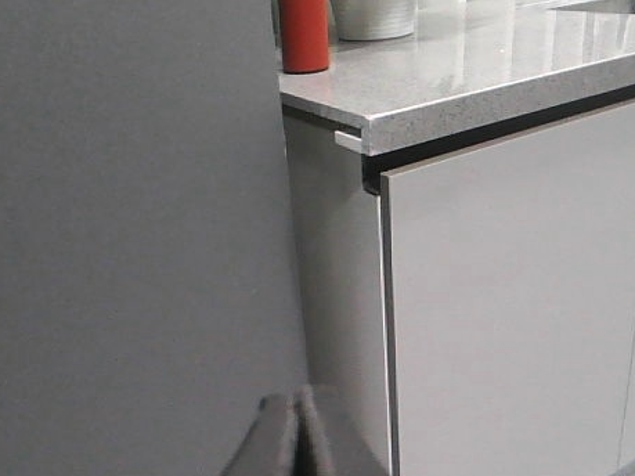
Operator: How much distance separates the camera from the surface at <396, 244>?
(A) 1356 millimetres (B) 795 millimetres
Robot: (B)
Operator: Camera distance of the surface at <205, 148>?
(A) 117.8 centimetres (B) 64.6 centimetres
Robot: (B)
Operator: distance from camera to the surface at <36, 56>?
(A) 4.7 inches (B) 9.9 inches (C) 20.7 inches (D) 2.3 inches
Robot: (C)
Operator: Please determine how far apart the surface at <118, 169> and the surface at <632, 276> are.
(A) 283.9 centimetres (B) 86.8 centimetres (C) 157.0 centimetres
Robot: (B)
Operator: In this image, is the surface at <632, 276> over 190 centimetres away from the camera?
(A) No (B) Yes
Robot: (A)
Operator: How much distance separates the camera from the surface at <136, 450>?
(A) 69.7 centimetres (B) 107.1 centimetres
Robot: (A)
